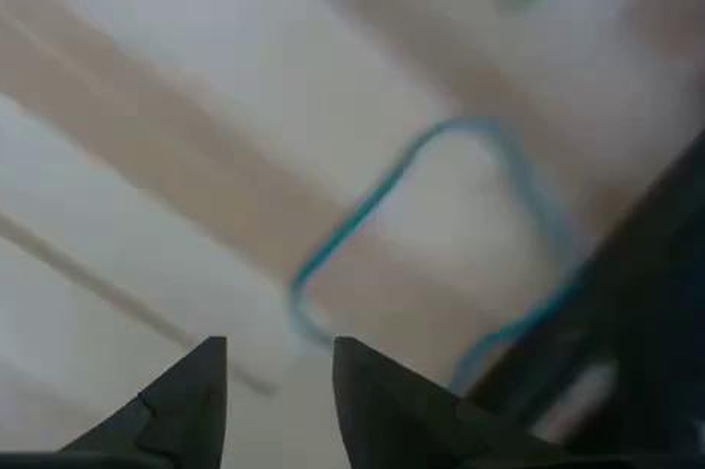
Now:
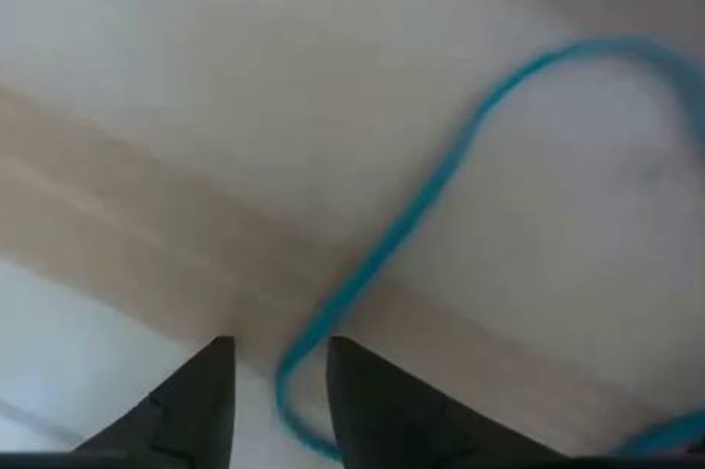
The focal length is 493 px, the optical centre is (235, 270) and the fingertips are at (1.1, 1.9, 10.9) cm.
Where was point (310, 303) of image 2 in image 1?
[318, 236]
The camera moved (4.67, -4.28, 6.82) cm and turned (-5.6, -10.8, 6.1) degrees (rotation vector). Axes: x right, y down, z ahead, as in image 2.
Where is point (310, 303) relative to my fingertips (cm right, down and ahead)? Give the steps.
Same point in image 1: (318, 236)
Lens distortion: small
With the camera's turn undone = (318, 236) rotated by (5.6, 10.8, -6.1) degrees = (412, 170)
Shift in y = 170 - 303 = -133 px
Pixels from centre = 170 - 270 = -100 px
Depth = (focal length * move down - pixels from centre * move ahead) / shift = (493 * (-4.28) - (-100) * 6.82) / (-133) = (-2110.04 - (-682)) / (-133) = -1428.04 / (-133) = 10.7 cm
Right of the camera = (x - centre x) * depth / focal length = (310 - 235) * 10.7 / 493 = 1.6 cm
Down from the camera = (y - centre y) * depth / focal length = (303 - 270) * 10.7 / 493 = 0.7 cm
Offset = (right, down, depth) - fingertips = (1.6, 0.7, 10.7) - (1.1, 1.9, 10.9) = (0.5, -1.2, -0.2) cm
Would the fingertips close on that exact spot? maybe
